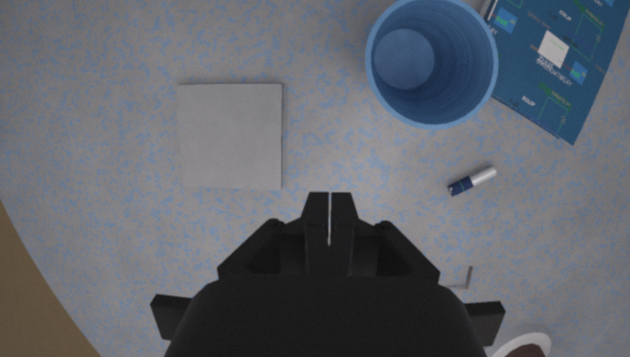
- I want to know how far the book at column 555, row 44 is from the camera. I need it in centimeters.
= 21.7
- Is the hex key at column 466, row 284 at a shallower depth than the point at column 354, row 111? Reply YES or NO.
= NO
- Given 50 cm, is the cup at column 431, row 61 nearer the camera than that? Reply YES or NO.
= YES
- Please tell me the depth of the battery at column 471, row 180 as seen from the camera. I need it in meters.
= 0.274
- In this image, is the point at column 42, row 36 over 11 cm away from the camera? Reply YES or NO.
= YES
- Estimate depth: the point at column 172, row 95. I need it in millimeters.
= 273
